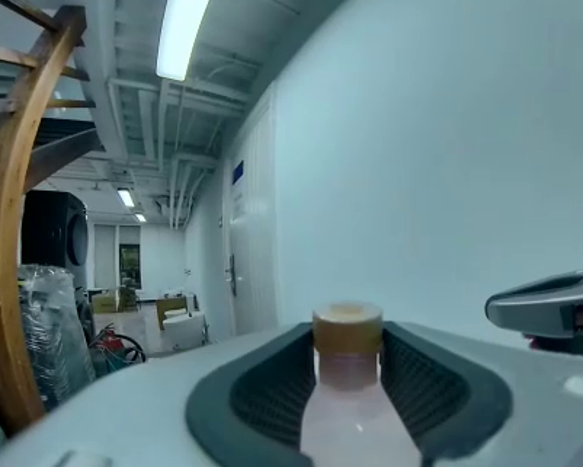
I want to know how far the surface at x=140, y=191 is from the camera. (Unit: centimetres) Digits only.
329.9

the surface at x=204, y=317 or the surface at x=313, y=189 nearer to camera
surface at x=313, y=189

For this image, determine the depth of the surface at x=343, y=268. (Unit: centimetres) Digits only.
65.4

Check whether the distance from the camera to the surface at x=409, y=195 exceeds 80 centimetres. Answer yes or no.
no

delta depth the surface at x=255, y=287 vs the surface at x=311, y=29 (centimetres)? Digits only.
52.1

